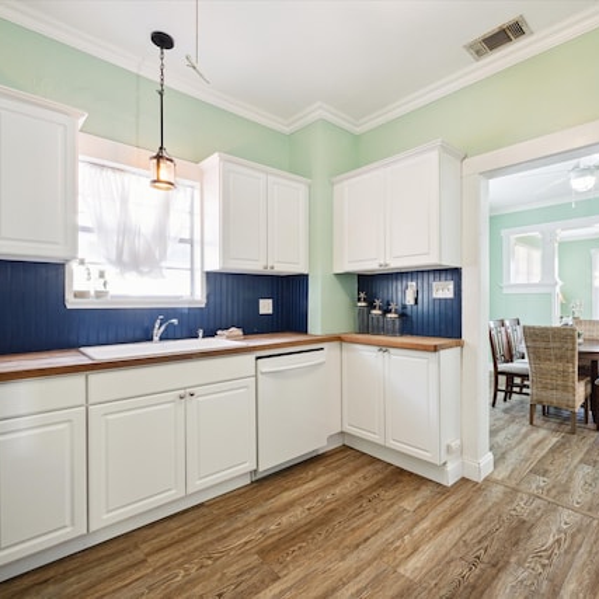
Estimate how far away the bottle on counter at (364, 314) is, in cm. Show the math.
Edges: (362, 291), (364, 333)
True size ≈ 39.2 cm
Size in pixels = √((364 - 362)² + (333 - 291)²) = 42 px
Focal length ≈ 360 px
Depth = focal length × true size / size in pixels = 360 × 39.2 / 42 = 336.0 cm
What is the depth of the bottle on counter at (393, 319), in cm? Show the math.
Edges: (393, 302), (392, 335)
True size ≈ 28.5 cm
Size in pixels = √((393 - 392)² + (335 - 302)²) = 33 px
Depth = focal length × true size / size in pixels = 360 × 28.5 / 33 = 310.9 cm
